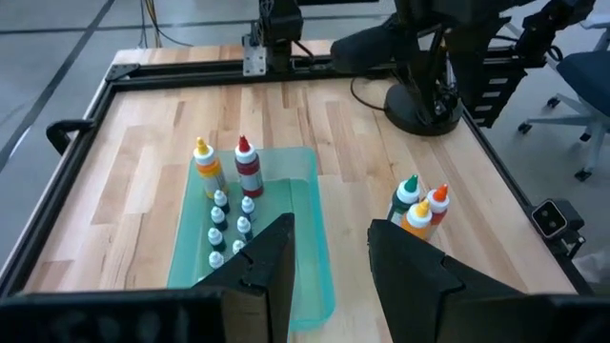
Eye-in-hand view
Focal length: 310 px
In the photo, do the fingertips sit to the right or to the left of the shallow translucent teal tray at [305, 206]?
right
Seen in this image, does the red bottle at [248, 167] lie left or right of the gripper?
left
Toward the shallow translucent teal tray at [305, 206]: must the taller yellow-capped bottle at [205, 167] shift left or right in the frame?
right
